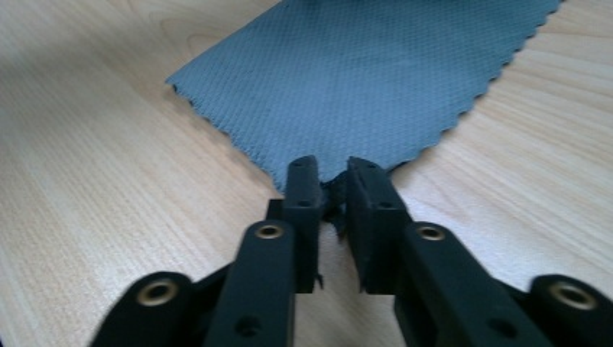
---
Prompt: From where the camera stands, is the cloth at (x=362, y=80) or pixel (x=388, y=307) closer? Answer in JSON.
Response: {"value": "pixel (x=388, y=307)"}

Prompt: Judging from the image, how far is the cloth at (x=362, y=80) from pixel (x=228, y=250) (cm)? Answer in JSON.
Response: {"value_cm": 9.7}

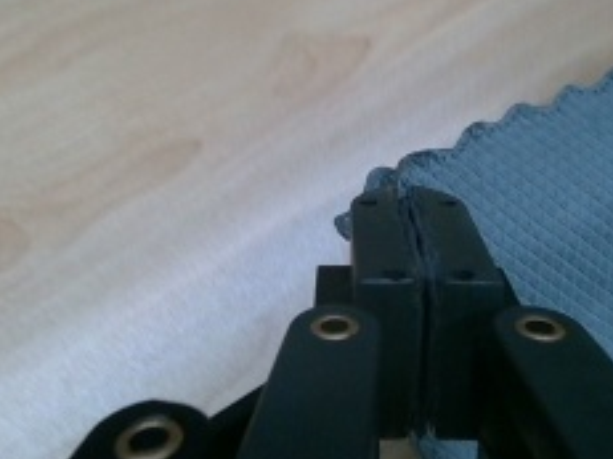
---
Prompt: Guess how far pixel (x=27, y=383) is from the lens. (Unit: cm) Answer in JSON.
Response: {"value_cm": 14.4}

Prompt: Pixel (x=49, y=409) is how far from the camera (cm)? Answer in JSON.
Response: {"value_cm": 14.2}

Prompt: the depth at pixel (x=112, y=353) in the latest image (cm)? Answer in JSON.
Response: {"value_cm": 14.7}

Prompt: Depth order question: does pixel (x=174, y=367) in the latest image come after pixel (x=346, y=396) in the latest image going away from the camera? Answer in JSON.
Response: {"value": true}

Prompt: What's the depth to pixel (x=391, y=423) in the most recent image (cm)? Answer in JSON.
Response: {"value_cm": 7.7}

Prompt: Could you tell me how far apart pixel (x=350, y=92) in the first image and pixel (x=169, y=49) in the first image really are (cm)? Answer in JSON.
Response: {"value_cm": 11.2}

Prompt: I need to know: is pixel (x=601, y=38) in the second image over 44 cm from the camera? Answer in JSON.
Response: {"value": false}

